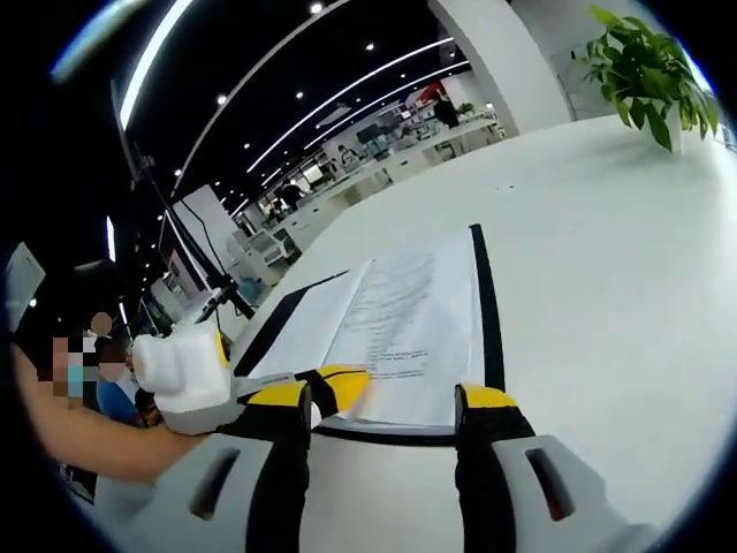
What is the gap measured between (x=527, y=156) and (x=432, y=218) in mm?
363

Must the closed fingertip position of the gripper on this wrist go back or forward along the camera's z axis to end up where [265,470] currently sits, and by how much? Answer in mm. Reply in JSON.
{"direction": "back", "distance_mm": 79}

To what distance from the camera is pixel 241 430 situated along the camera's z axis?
0.063 m

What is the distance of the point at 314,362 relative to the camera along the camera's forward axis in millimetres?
288

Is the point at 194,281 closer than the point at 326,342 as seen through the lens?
No

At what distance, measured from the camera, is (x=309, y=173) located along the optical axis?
5358mm

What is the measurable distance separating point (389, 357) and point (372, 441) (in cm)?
8.2

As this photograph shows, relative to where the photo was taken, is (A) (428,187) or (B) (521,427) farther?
(A) (428,187)

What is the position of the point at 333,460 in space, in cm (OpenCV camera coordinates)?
(-4.0, 15.9, 17.1)

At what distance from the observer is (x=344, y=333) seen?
302mm

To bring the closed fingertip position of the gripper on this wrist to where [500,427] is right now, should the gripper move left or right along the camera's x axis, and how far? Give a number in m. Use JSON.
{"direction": "right", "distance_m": 0.039}

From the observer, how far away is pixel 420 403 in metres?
0.165

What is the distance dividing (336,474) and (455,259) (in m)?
0.274

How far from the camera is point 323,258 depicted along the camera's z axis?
0.677 metres

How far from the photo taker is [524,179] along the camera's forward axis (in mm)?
404

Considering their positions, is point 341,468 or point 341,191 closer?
point 341,468

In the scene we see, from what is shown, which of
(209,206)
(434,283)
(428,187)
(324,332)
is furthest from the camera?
(209,206)

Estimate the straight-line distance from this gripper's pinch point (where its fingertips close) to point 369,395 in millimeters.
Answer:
83

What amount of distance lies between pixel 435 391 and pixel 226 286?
24.67 inches

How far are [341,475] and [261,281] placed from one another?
391.4 centimetres

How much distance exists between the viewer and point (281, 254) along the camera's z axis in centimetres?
298.4

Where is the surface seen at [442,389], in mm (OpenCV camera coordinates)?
(48, 81, 165)

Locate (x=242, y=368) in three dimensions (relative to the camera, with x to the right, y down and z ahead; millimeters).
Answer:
(-272, 172, 409)

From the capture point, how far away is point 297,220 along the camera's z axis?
2.717m

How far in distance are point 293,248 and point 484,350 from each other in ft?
10.545

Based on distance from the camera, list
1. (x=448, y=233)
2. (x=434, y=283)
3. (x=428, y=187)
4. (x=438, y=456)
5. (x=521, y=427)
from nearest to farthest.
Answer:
(x=521, y=427) → (x=438, y=456) → (x=434, y=283) → (x=448, y=233) → (x=428, y=187)

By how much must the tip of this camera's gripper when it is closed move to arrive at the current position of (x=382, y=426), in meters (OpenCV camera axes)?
(-0.001, 0.052, 0.041)
